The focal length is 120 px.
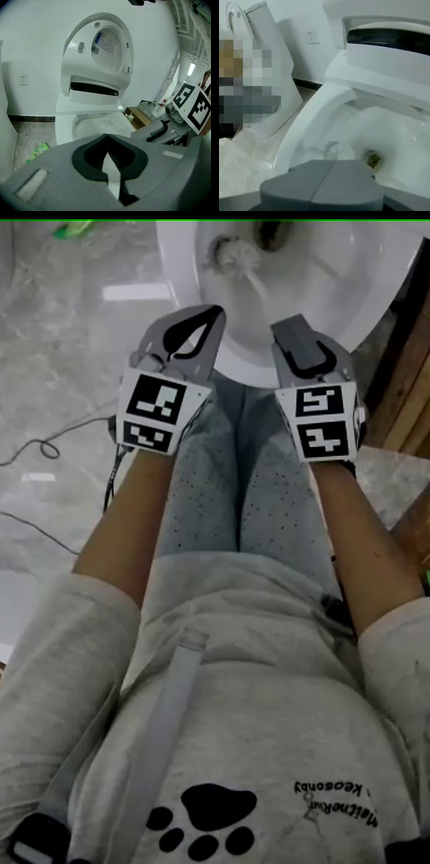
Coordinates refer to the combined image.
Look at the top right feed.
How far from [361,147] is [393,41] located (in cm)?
33.9

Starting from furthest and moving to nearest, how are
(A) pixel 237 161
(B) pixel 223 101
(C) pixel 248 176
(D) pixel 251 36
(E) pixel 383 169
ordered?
(A) pixel 237 161 → (C) pixel 248 176 → (D) pixel 251 36 → (E) pixel 383 169 → (B) pixel 223 101

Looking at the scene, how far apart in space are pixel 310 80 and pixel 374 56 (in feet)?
2.510

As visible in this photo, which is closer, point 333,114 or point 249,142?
point 333,114

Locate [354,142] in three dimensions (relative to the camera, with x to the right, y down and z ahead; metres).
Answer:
(0.104, 0.125, 0.391)

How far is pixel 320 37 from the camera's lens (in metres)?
0.625

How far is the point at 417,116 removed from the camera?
27.0cm

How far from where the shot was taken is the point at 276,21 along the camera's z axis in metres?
0.711

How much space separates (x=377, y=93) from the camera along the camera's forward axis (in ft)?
0.900

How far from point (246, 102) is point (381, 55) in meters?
0.267

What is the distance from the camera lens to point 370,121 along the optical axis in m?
0.375

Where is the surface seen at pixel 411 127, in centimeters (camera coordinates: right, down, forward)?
(25.1, 5.8, 29.4)

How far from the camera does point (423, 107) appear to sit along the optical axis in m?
0.211

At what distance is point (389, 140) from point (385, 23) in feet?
1.071

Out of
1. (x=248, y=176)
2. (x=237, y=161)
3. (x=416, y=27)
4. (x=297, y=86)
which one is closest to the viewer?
(x=416, y=27)

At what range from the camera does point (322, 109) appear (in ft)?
0.981

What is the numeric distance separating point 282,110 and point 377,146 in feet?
2.229

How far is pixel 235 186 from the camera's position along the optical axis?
0.638m

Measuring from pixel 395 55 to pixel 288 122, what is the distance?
2.709ft

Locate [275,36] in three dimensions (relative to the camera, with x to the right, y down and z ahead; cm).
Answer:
(-27.4, -38.5, 61.8)

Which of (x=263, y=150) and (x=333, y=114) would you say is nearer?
(x=333, y=114)

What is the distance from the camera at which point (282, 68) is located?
0.726 meters

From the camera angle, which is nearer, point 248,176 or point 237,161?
point 248,176
